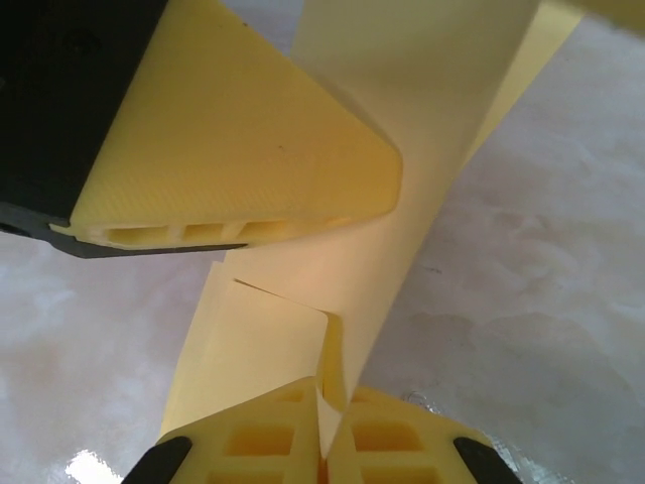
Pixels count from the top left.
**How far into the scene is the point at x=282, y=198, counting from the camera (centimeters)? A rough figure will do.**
7 cm

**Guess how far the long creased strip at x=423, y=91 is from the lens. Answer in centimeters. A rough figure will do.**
8 cm

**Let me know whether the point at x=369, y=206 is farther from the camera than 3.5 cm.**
Yes

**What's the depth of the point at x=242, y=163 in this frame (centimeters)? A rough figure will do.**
6 cm

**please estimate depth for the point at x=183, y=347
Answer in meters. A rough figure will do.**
0.13 m

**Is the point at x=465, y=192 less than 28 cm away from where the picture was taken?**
Yes

